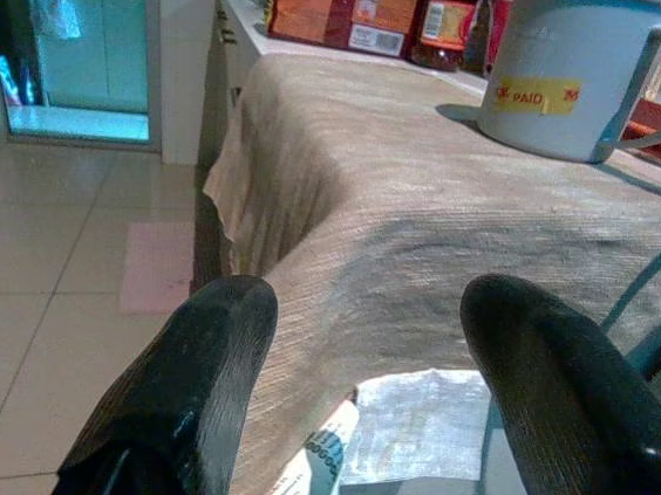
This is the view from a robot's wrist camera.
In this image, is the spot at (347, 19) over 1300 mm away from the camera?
no

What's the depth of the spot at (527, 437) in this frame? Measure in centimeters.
Maybe 8 cm.

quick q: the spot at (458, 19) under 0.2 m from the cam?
no

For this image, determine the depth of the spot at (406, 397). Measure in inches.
Approximately 9 in.

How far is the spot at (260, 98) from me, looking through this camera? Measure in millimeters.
I'd estimate 374 mm.

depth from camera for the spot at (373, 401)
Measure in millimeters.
Close to 228 mm.

